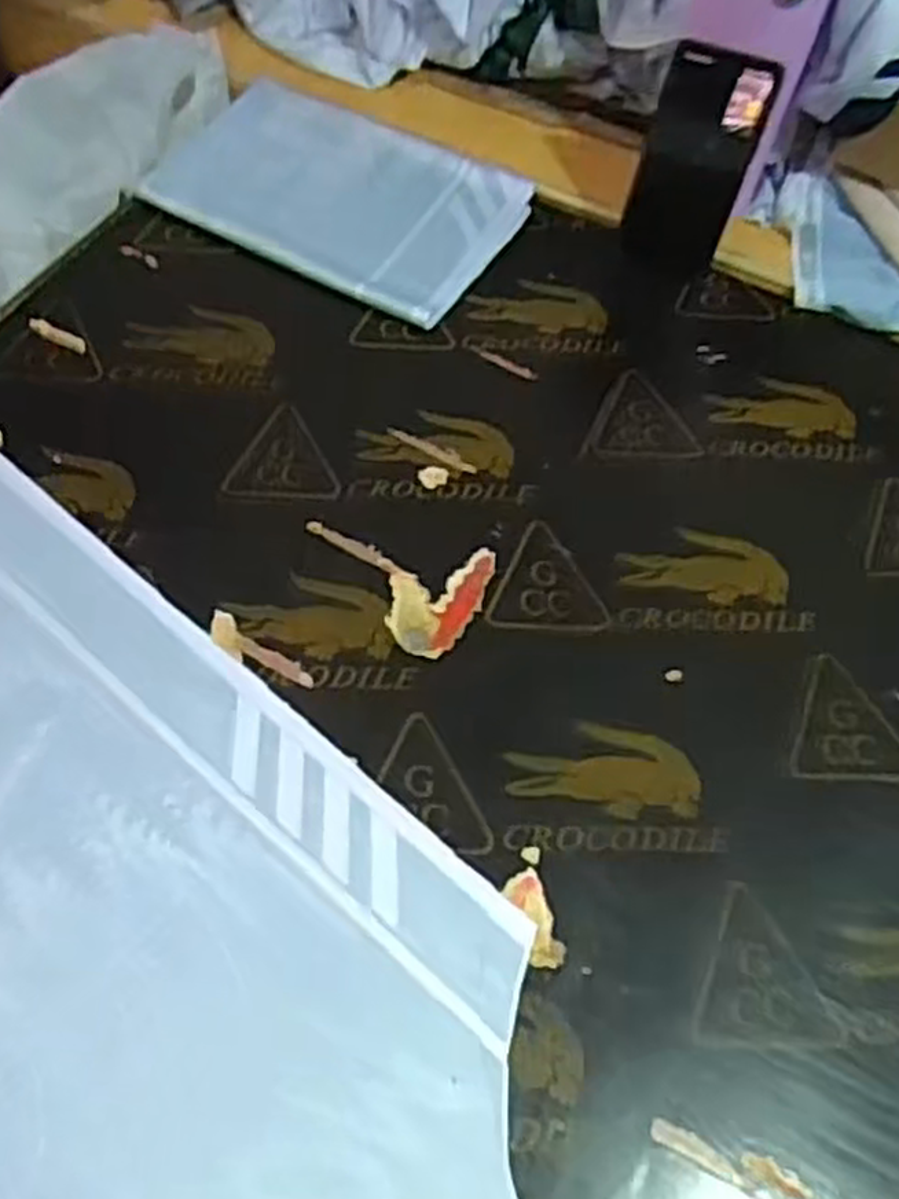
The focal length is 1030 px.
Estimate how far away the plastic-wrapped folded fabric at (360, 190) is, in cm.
85.0
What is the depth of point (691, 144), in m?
0.766
